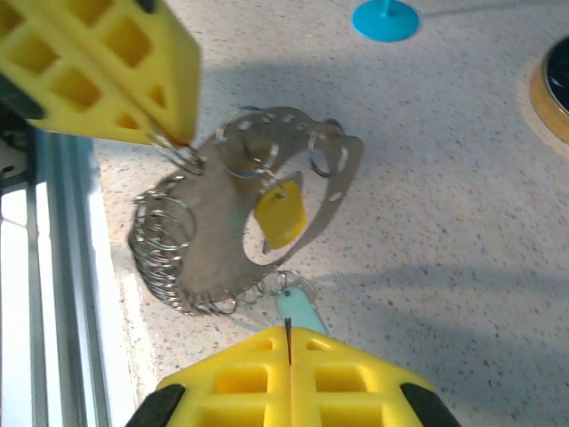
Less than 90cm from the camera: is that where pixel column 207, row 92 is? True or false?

True.

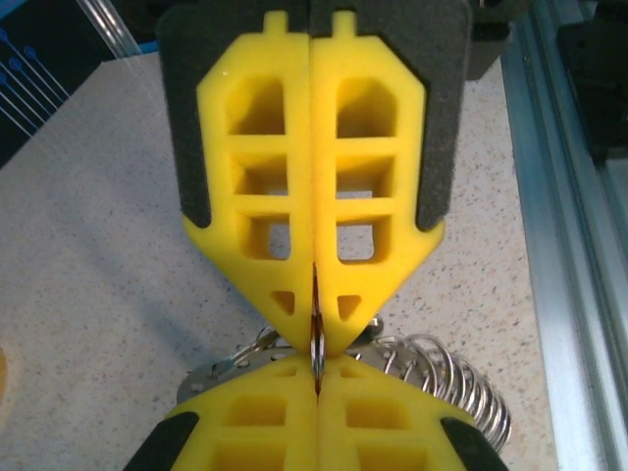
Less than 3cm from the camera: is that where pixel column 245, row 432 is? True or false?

False.

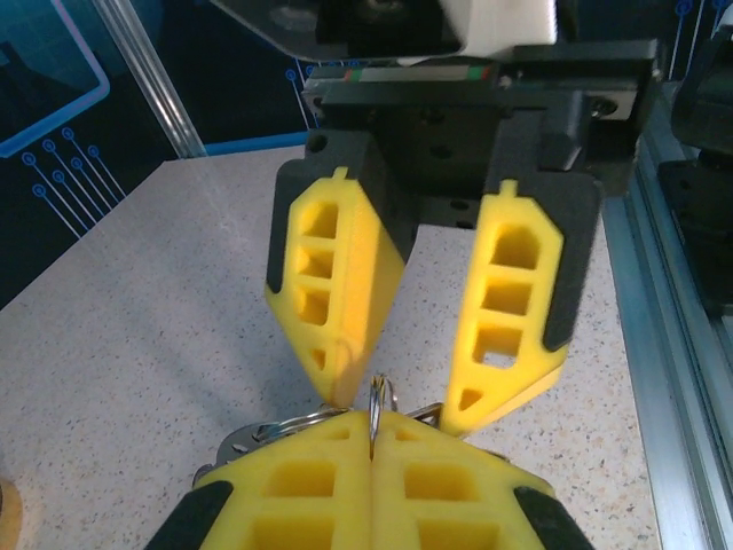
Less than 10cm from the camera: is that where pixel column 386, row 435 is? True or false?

True.

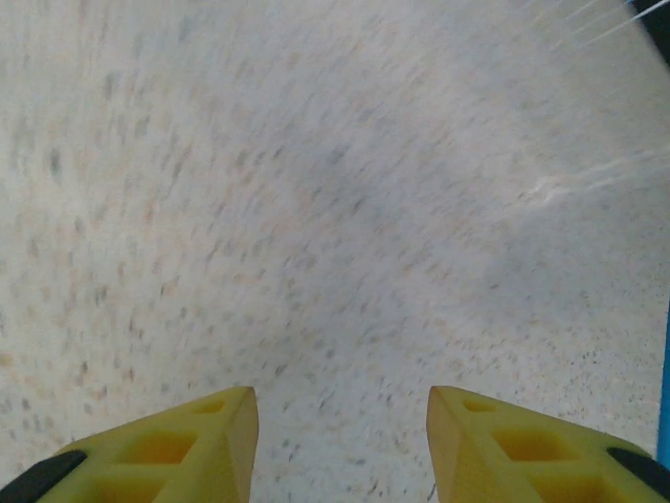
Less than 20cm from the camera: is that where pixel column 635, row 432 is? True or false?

False.

